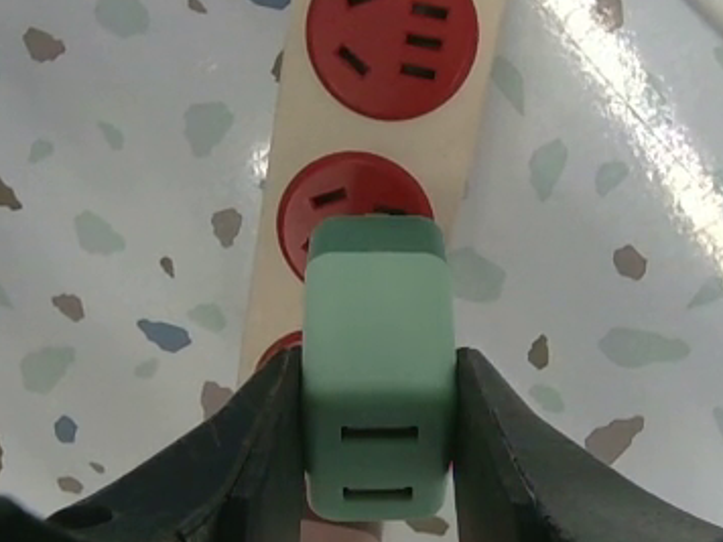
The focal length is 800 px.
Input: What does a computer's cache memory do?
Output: It keeps frequently used data close at hand so the processor can reach it quickly.
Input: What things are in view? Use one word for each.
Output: Gripper, block, sockets, surface
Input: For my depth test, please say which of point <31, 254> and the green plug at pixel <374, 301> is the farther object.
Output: point <31, 254>
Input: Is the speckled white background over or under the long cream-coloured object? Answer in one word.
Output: Under
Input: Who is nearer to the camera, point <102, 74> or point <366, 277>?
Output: point <366, 277>
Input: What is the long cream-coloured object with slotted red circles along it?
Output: A power strip
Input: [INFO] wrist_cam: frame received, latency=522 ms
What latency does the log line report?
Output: The log line reports a latency of 522 ms.
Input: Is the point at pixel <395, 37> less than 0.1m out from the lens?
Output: no
